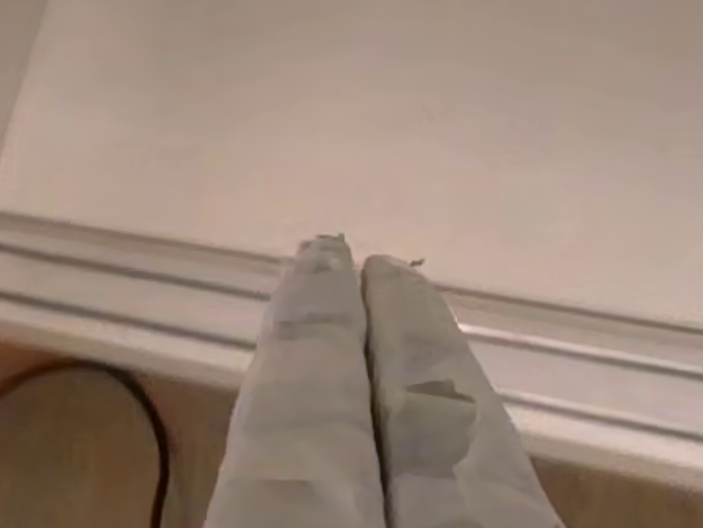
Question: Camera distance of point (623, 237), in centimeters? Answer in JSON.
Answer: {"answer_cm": 72.6}

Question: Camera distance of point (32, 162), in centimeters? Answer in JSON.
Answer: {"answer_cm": 87.1}

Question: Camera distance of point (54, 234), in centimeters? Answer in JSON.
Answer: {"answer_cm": 85.1}

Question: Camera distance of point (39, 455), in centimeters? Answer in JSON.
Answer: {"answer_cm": 87.1}

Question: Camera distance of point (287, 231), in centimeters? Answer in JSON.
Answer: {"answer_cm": 79.2}

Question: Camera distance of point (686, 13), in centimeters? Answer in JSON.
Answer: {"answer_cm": 75.4}

